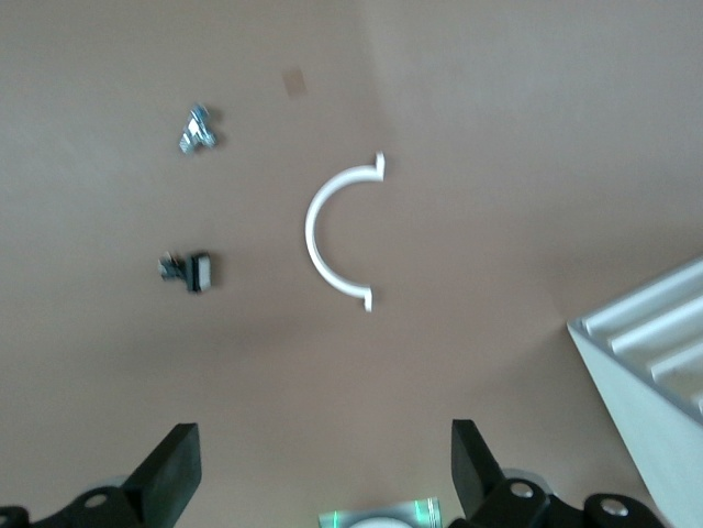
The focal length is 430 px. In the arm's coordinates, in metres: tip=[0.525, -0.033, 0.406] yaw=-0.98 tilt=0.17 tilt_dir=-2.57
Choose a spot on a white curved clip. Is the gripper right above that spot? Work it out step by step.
White curved clip: at (357, 175)
Where the gripper would land: (347, 235)
Error right in the image ≈ 0.014 m
Error up in the image ≈ 0.078 m
Image right, in the arm's axes = (cos(yaw), sin(yaw)) = (cos(-0.98), sin(-0.98)) = (0.557, -0.830)
Image up, in the arm's axes = (-sin(yaw), cos(yaw)) = (0.830, 0.557)
Move = error right · image right + error up · image up = 0.014 · (0.557, -0.830) + 0.078 · (0.830, 0.557) = (0.073, 0.032) m
Goal = tip + move = (0.525, -0.033) + (0.073, 0.032) = (0.598, -0.001) m
Distance to move = √(0.073² + 0.032²) = 0.080 m
Lined up (within 0.02 m)? 0.080 ≥ 0.02, so no
